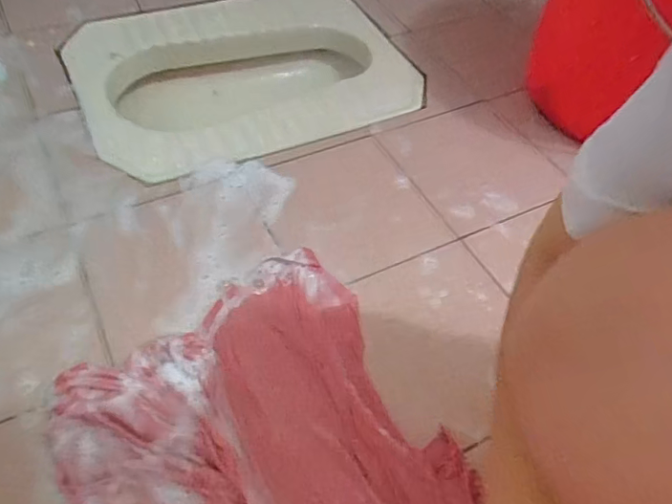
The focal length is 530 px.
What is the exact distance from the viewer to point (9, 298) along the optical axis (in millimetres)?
518

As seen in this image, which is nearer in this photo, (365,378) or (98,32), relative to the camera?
(365,378)

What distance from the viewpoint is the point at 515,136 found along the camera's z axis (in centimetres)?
75.0

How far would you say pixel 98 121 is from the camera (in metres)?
0.675

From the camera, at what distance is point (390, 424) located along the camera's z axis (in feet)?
1.582

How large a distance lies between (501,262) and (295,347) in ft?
0.843

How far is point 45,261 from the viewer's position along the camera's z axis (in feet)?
1.789

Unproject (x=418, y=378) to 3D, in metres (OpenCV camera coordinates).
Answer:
(0.079, 0.121, 0.515)

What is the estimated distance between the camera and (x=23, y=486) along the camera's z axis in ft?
1.397

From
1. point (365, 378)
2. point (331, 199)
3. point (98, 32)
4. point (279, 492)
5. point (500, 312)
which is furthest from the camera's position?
point (98, 32)

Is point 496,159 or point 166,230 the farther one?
point 496,159

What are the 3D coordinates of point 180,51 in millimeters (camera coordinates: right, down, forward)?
(-245, -316, 824)

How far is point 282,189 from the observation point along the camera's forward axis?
2.130 feet

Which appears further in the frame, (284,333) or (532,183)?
(532,183)

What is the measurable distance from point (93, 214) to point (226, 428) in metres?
0.300

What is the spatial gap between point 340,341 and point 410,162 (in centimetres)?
28.4

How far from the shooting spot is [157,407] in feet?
1.531

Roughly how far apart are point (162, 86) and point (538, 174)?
1.884 ft

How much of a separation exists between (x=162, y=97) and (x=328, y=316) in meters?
0.497

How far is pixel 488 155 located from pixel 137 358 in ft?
1.664

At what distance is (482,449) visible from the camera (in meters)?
0.486

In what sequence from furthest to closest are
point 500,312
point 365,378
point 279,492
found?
point 500,312
point 365,378
point 279,492

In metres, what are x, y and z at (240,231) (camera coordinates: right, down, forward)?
(-0.110, -0.023, 0.607)
